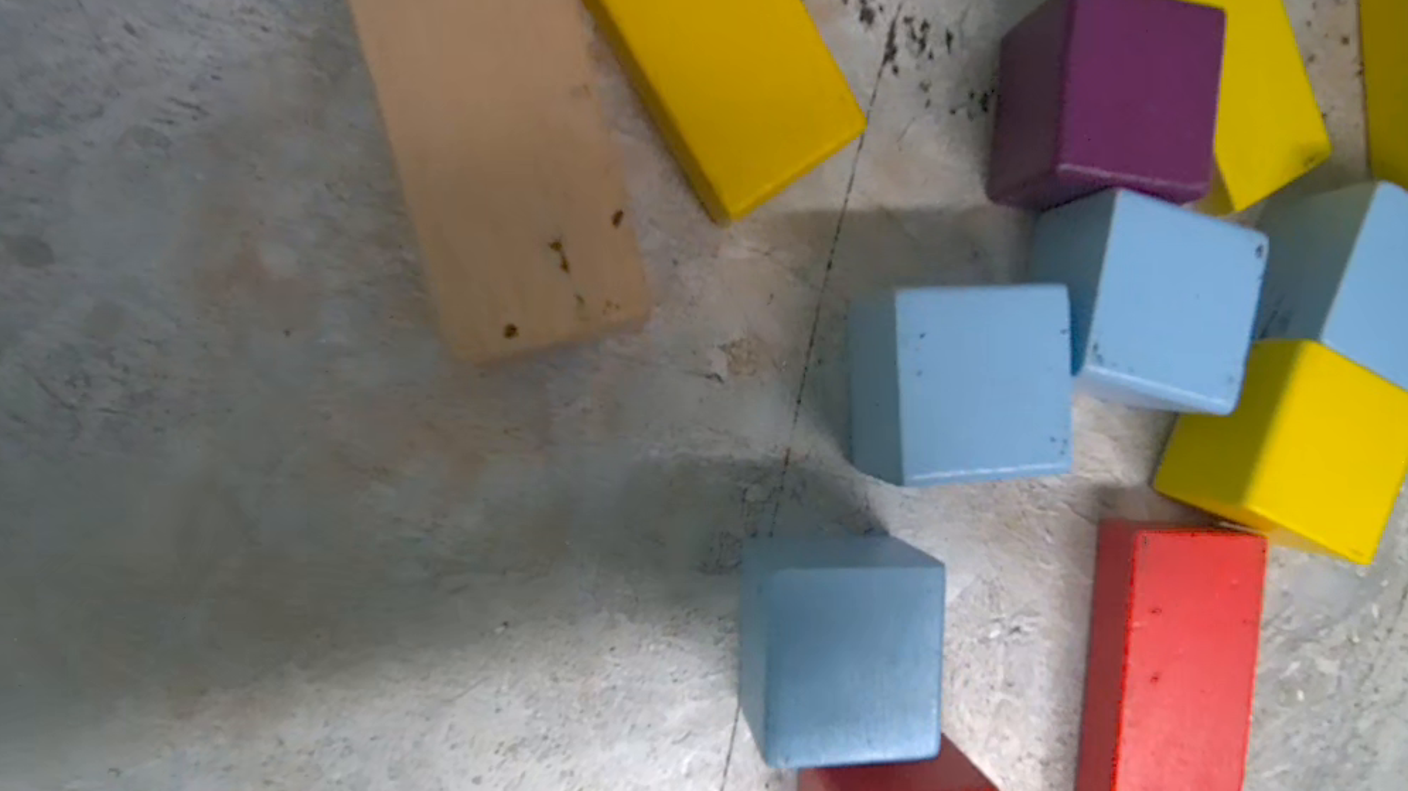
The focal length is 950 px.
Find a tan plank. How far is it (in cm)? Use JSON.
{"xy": [469, 12], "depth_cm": 13.0}
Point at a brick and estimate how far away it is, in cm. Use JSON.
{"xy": [1176, 578], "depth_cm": 18.1}
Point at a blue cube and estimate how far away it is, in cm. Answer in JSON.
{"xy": [1374, 265], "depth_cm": 16.8}
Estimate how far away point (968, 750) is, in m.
0.190
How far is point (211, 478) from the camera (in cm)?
15.5
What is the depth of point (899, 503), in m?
0.183
